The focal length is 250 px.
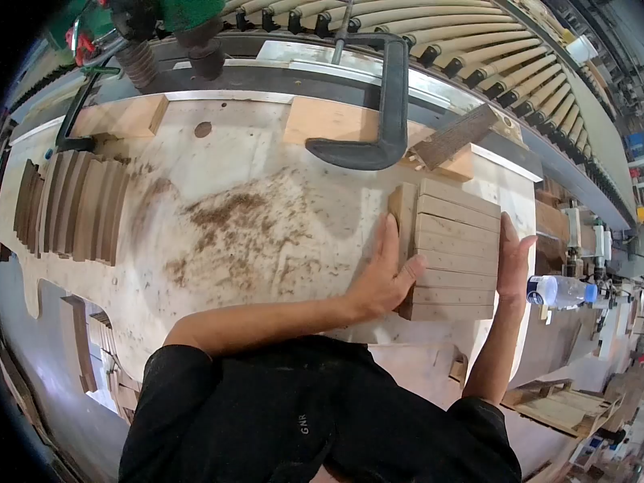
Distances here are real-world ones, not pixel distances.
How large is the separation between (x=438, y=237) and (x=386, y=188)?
5.14 inches

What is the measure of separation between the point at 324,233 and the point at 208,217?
0.642ft

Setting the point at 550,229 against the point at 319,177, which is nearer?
the point at 319,177

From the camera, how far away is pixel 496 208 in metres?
0.367

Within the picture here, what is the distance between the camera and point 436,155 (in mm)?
386

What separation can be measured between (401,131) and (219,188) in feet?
1.016

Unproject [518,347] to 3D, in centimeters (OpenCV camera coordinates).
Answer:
(49.7, 27.6, 44.3)

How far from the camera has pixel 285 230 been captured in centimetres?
39.2

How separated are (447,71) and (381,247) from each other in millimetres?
936

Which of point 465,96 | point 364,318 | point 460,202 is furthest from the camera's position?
point 465,96

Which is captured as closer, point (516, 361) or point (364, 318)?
point (364, 318)

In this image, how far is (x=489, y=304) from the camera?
1.138 feet

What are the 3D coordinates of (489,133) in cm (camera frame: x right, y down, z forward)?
(36.1, -24.6, 41.8)

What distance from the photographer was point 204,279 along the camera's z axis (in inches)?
14.60

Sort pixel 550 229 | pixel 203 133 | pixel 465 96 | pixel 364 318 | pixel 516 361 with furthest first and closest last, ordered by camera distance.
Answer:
pixel 550 229 > pixel 465 96 > pixel 516 361 > pixel 203 133 > pixel 364 318

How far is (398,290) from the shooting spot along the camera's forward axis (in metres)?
0.294

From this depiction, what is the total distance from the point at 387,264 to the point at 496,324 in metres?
0.260

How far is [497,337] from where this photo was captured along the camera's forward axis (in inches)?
13.30

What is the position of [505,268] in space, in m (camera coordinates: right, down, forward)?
(0.326, 0.048, 0.353)

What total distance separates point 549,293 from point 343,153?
502mm

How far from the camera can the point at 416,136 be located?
0.395 metres

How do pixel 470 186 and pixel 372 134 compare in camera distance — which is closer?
pixel 372 134

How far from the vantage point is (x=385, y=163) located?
35.4 cm
